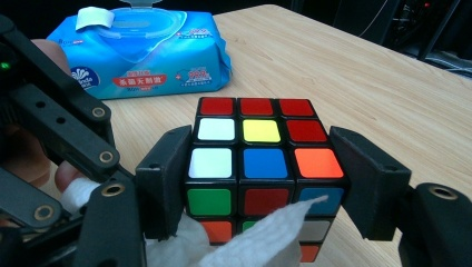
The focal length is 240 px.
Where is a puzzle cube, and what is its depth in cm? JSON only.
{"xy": [258, 161], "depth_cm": 8.4}
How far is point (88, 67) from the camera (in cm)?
26.1
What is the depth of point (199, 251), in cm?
7.9
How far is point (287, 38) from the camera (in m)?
0.445
